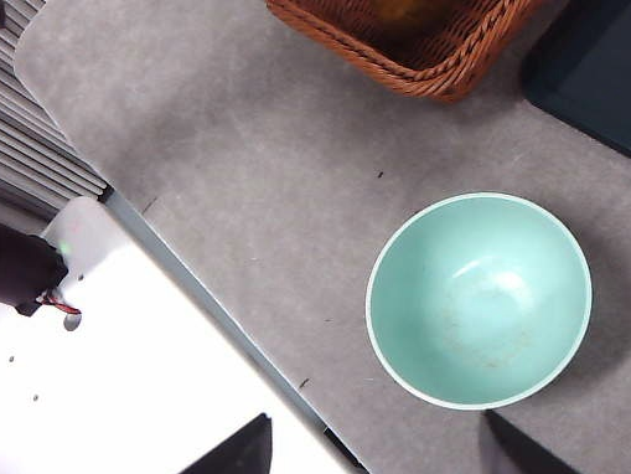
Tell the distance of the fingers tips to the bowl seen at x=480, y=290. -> Around 0.234 meters
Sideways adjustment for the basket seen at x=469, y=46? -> 0.056 meters right
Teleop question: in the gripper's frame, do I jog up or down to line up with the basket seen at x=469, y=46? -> Up
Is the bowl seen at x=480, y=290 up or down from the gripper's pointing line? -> Down
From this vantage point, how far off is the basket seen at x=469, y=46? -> Around 0.331 meters
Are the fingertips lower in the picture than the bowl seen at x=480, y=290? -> Yes
